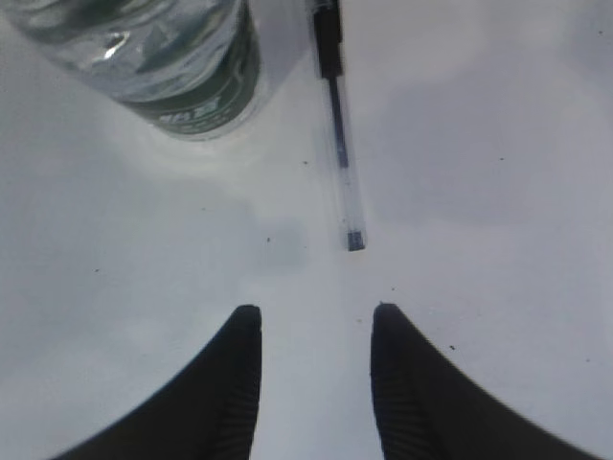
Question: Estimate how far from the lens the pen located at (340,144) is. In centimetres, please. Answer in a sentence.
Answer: From where the picture was taken, the pen located at (340,144) is about 22.7 centimetres away.

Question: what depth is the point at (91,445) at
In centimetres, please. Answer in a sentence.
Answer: The distance from the camera to the point at (91,445) is 6.5 centimetres.

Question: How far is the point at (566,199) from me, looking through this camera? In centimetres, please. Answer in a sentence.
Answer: From where the picture was taken, the point at (566,199) is about 22.6 centimetres away.

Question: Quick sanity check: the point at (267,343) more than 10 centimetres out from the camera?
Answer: yes

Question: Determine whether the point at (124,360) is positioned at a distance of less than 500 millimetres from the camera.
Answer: yes

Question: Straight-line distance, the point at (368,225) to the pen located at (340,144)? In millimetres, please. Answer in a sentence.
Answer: The straight-line distance between the point at (368,225) and the pen located at (340,144) is 42 millimetres.

